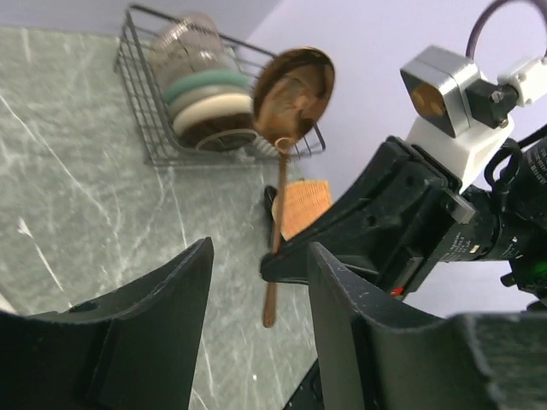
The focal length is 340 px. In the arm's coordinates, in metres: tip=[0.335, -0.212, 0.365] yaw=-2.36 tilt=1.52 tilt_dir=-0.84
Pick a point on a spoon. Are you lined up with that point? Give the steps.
Spoon: pixel (293, 89)
Where the gripper would land, going straight down: (54, 357)
Error right in the image: about -0.012 m (as if seen from straight overhead; perspective puts the point's pixel right of the landing spot)
Error up in the image: about 0.067 m
Image right, in the arm's axes = (cos(yaw), sin(yaw)) = (cos(-2.36), sin(-2.36)) = (-0.710, -0.704)
Image up, in the arm's axes = (-sin(yaw), cos(yaw)) = (0.704, -0.710)
Move = error right * image right + error up * image up = -0.012 * (-0.710, -0.704) + 0.067 * (0.704, -0.710) = (0.056, -0.039) m
Goal = tip + move = (0.335, -0.212) + (0.056, -0.039) = (0.391, -0.251) m
Distance to move = sqrt(0.056^2 + (-0.039)^2) = 0.068 m
Lined up (within 0.02 m)? 0.068 >= 0.02, so no
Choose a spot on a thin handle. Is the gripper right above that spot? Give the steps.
Thin handle: pixel (270, 299)
Where the gripper would land, going straight down: (54, 357)
Error right in the image: about 0.078 m
Error up in the image: about 0.017 m
Image right, in the arm's axes = (cos(yaw), sin(yaw)) = (cos(-2.36), sin(-2.36)) = (-0.710, -0.704)
Image up, in the arm's axes = (-sin(yaw), cos(yaw)) = (0.704, -0.710)
Move = error right * image right + error up * image up = 0.078 * (-0.710, -0.704) + 0.017 * (0.704, -0.710) = (-0.043, -0.067) m
Goal = tip + move = (0.335, -0.212) + (-0.043, -0.067) = (0.292, -0.279) m
Distance to move = sqrt((-0.043)^2 + (-0.067)^2) = 0.080 m
Lined up (within 0.02 m)? 0.080 >= 0.02, so no
